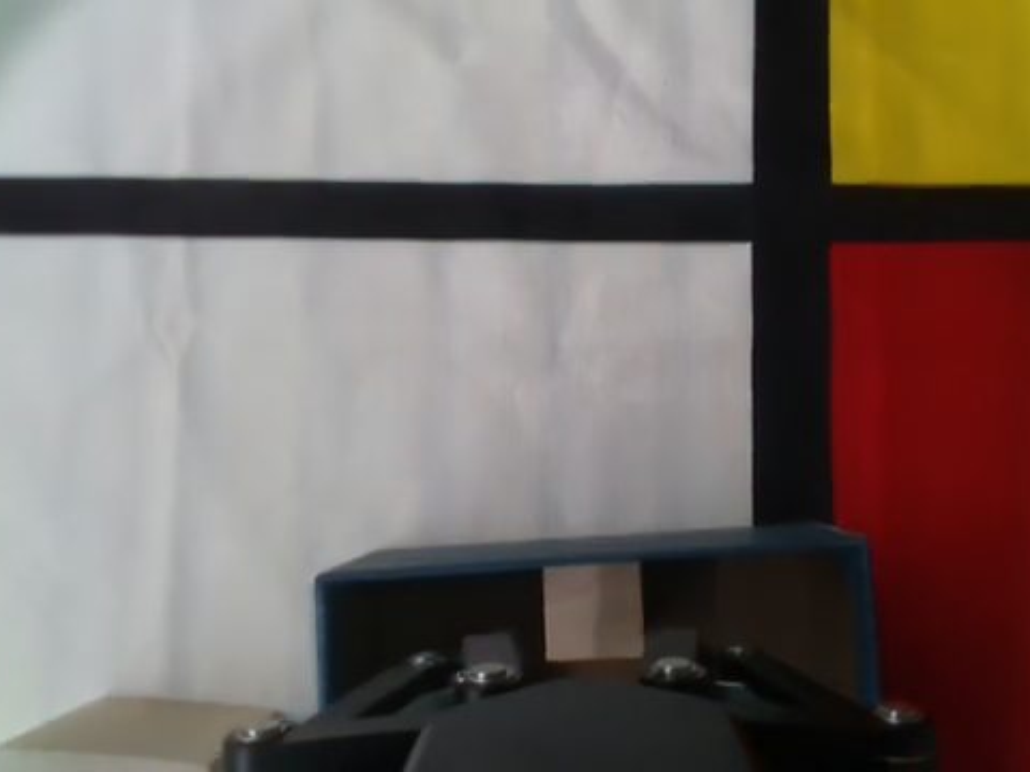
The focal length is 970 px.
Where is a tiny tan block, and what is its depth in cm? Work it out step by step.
Position in the image: (595, 610)
Opposite edges: (546, 615), (640, 610)
Apparent size = √((640 − 546)² + (615 − 610)²) = 94 px
Physical size ≈ 2.8 cm
Depth = focal length × physical size / apparent size = 970 × 2.8 / 94 = 28.9 cm
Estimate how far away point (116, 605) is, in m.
0.320
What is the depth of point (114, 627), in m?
0.320
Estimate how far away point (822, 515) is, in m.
0.326
